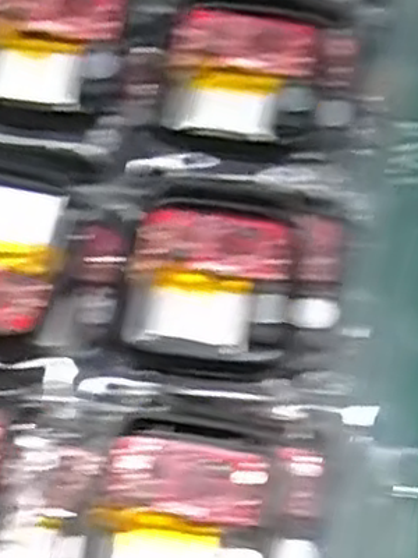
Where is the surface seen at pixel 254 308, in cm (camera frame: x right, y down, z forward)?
(1.0, 0.7, 19.8)

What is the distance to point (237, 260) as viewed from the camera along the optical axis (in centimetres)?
20.5

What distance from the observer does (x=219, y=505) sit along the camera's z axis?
0.179 meters

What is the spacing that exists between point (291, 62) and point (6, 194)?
0.246ft

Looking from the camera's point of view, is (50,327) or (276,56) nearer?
(50,327)

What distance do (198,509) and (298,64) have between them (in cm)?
11.1

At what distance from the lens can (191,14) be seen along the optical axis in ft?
0.769

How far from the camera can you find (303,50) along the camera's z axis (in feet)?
0.766

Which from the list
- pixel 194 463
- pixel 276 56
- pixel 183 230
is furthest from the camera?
pixel 276 56

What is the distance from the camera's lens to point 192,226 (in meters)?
0.209

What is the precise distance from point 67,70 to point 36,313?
6.5 cm

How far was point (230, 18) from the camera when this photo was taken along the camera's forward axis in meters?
0.235

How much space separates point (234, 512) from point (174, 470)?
0.015 metres

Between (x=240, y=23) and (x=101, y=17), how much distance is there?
0.109 feet

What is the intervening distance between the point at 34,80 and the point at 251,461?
10.4 cm

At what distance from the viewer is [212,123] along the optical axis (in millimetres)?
222

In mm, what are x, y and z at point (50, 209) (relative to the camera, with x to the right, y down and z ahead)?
(-35, -15, 209)

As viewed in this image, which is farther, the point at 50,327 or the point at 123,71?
the point at 123,71

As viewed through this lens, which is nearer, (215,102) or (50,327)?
(50,327)

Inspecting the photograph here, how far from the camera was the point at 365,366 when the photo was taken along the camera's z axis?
0.673 feet

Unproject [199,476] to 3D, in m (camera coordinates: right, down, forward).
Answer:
(-0.002, 0.039, 0.182)

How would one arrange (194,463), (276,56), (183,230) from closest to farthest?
1. (194,463)
2. (183,230)
3. (276,56)

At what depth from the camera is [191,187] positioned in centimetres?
21.3
